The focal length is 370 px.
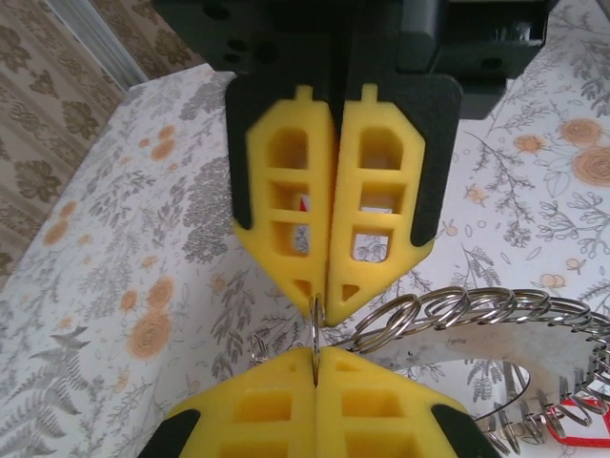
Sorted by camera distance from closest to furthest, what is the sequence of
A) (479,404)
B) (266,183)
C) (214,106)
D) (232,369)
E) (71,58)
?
1. (266,183)
2. (479,404)
3. (232,369)
4. (214,106)
5. (71,58)

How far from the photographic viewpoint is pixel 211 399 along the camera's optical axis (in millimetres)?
67

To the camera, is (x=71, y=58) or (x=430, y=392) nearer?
(x=430, y=392)

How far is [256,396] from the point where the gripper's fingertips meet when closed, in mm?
25

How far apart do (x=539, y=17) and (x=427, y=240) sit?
6.5 cm

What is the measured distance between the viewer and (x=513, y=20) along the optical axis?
0.096 m

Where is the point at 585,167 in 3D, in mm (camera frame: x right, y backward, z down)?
(213, -282, -48)

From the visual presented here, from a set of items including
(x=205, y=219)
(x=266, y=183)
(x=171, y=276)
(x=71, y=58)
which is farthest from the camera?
(x=71, y=58)

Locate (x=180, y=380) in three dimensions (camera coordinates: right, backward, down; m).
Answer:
(-0.104, -0.302, 0.123)

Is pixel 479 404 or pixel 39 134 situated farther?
pixel 39 134

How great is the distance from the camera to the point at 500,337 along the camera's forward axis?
0.120m

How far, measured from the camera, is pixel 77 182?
0.560m

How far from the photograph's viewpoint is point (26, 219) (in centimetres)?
54.1

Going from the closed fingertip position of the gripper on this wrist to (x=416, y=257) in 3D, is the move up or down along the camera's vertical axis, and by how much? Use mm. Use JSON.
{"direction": "up", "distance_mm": 27}

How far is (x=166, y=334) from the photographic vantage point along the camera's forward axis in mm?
334

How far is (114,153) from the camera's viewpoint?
57.3 centimetres

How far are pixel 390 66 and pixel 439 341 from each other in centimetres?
8.4

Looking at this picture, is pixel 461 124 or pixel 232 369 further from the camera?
pixel 461 124

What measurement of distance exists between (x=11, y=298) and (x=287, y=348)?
0.385 meters

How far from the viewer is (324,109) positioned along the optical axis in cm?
8.6

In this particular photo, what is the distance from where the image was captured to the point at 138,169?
1.700 ft

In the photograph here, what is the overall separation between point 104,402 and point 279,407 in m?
0.318

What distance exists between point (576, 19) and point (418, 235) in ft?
1.433

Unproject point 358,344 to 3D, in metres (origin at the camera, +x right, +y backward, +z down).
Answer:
(0.015, -0.113, 0.035)

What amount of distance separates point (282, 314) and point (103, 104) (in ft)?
2.018

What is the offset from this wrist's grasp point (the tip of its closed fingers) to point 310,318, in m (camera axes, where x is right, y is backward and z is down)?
(-0.001, -0.008, -0.010)

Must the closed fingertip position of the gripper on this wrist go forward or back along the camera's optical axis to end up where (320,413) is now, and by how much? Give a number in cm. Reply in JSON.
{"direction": "back", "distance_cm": 3.2}
